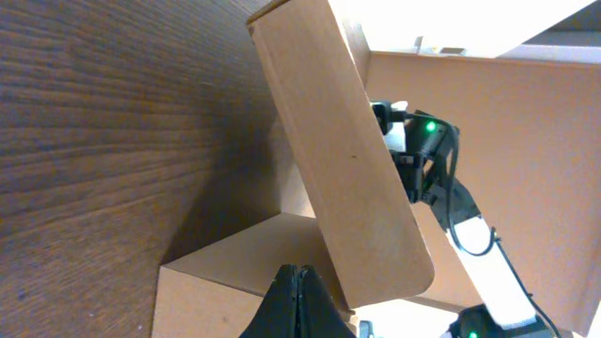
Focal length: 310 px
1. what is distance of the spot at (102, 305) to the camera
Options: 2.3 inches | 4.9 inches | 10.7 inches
4.9 inches
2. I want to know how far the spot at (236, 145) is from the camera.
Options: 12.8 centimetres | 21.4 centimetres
21.4 centimetres
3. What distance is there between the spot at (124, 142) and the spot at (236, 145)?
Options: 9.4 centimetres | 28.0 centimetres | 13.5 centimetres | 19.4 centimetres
9.4 centimetres
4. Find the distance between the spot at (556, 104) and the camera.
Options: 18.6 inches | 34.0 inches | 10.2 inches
34.0 inches
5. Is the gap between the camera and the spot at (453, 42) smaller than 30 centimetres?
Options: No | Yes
No
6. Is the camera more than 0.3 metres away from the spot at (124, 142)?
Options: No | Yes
No
